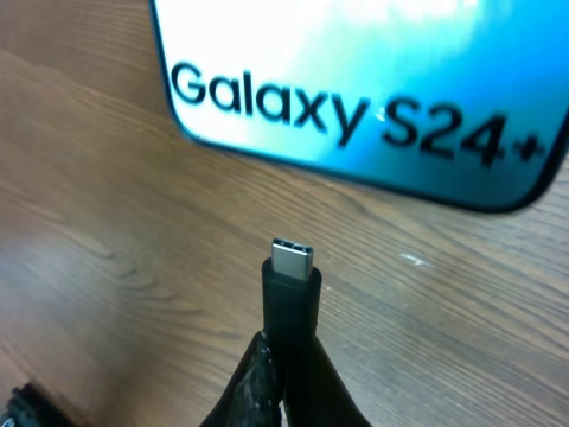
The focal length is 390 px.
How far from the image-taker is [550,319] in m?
0.26

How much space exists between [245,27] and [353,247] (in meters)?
0.27

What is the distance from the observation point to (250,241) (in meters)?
0.36

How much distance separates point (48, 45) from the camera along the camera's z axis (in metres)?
0.51

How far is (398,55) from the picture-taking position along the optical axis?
0.06 m

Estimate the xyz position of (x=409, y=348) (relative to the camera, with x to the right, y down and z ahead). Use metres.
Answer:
(0.098, 0.106, 0.298)

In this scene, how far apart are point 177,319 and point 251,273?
0.330 ft

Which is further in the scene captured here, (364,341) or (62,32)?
(62,32)

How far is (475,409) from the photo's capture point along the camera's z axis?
0.904ft

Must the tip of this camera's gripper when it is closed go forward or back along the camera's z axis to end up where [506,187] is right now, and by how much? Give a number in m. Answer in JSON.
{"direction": "back", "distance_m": 0.038}

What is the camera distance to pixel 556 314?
0.845 feet

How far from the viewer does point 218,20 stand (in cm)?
6.4

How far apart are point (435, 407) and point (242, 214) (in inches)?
9.01

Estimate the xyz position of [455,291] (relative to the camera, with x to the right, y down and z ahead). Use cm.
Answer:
(13.0, 5.9, 28.6)

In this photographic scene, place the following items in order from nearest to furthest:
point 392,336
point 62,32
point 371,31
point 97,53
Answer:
point 371,31, point 392,336, point 97,53, point 62,32

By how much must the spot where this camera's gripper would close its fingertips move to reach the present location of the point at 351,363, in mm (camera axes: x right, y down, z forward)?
(53, 90, 222)

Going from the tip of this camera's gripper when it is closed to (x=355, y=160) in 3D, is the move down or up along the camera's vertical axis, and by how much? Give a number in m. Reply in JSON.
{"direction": "up", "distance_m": 0.044}

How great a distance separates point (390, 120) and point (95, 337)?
47.7 cm

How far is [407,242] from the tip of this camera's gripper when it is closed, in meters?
0.23

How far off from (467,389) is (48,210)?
50.3 cm

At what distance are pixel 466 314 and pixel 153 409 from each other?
0.33 metres

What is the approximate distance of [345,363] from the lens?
1.046 ft

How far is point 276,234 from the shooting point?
353 mm

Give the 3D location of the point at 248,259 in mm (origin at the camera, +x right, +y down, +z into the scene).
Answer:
(-34, 43, 364)

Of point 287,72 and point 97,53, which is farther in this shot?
point 97,53

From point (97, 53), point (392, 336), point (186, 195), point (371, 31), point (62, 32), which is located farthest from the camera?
point (62, 32)
